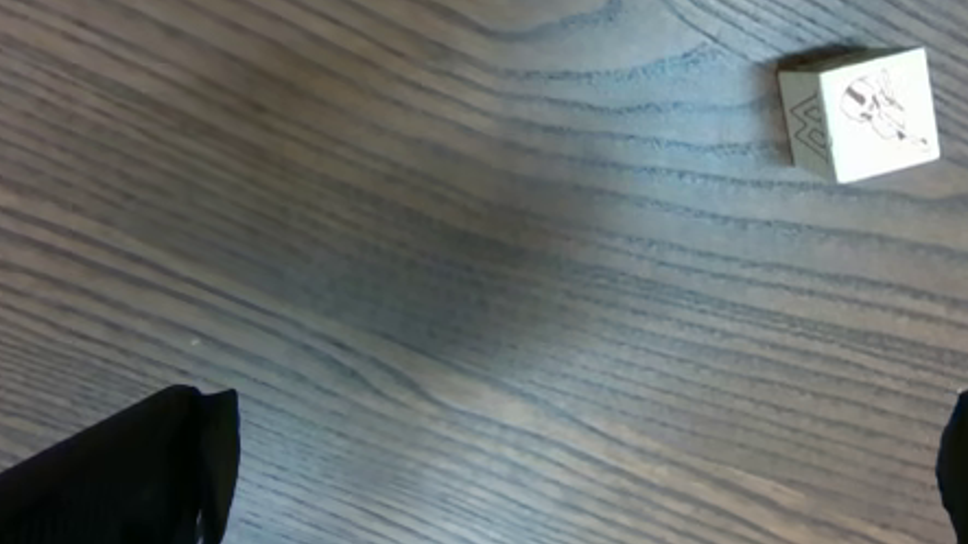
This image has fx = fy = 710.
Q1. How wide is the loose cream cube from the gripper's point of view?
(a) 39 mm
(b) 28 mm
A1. (a) 39 mm

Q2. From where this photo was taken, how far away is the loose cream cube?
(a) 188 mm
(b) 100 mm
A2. (a) 188 mm

